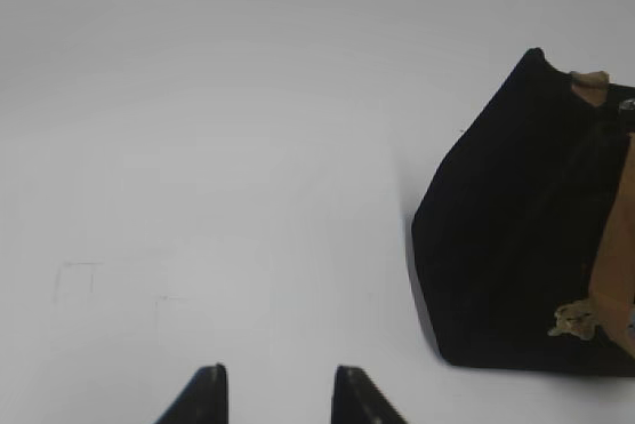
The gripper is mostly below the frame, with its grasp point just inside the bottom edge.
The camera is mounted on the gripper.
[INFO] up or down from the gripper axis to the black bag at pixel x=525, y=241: down
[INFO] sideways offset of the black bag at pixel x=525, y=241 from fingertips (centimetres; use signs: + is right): +16
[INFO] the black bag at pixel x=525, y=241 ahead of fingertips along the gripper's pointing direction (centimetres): 24
